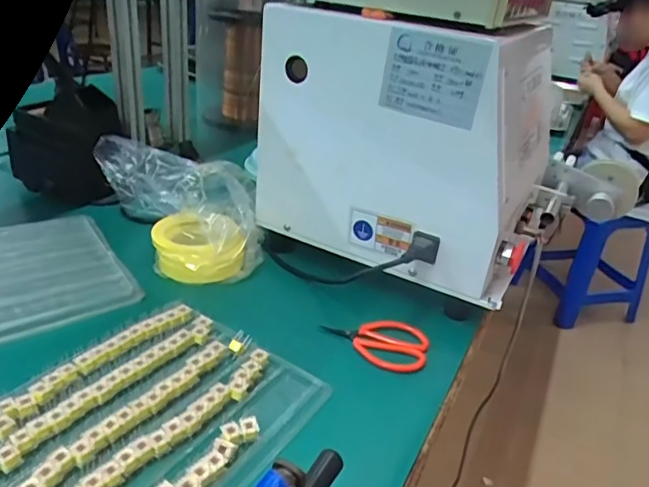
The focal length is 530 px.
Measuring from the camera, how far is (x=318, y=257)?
66.6cm

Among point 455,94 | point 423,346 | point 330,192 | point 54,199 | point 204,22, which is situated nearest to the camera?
point 455,94

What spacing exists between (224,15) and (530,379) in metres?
1.363

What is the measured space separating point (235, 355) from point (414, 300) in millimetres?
220

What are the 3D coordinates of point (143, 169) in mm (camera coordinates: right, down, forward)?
(-235, -96, 686)

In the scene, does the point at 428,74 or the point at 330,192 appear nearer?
the point at 428,74

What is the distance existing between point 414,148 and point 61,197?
1.747 feet

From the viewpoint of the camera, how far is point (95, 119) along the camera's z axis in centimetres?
75.1

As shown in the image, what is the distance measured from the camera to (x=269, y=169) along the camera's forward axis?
0.645 metres

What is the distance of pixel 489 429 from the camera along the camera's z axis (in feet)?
4.213

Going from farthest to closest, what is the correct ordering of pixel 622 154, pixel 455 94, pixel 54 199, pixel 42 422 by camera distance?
1. pixel 622 154
2. pixel 54 199
3. pixel 455 94
4. pixel 42 422

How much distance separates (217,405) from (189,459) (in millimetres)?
60

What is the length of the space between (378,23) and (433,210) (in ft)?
0.641

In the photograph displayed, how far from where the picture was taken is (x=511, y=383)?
1.634 m

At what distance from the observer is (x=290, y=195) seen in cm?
64.3

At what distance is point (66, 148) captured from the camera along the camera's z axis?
2.489ft

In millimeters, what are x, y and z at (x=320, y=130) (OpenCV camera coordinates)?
(-4, -127, 595)

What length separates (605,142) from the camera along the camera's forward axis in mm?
1602

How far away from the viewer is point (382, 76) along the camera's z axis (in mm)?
529

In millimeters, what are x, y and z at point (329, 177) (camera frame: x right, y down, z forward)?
(5, -76, 611)

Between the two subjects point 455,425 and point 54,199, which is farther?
point 455,425

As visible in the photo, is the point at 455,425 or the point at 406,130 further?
the point at 455,425

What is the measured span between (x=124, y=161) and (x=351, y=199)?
1.033 ft
